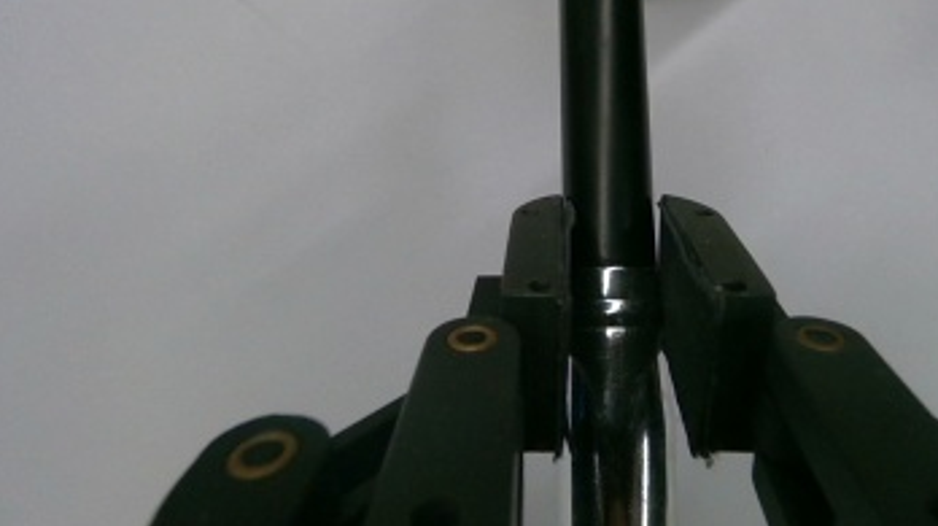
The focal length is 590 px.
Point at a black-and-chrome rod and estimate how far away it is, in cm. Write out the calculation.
Pixel: (618, 408)
Endpoints: (575, 214), (651, 211)
Size in pixels = sqrt((651 - 575)^2 + (214 - 211)^2) = 76 px
Real size ≈ 1.1 cm
Distance from the camera = focal length * real size / size in pixels = 590 * 1.1 / 76 = 8.5 cm
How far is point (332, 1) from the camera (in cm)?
21.3
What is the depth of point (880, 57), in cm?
20.3
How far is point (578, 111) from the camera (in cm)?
8.6
